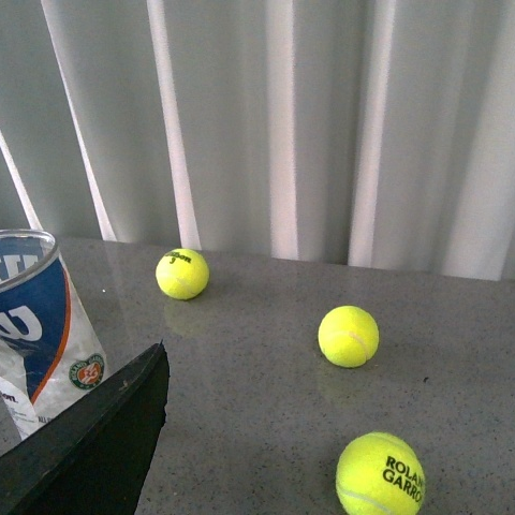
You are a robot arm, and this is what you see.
TCP centering move for the ball	1.8 in to the right, then 8.3 in down.
the can side relative to gripper (left/right)	Left.
the ball depth along approach from the gripper tips	4.3 in.
fingertip advance needed to reach the can	5.4 in.
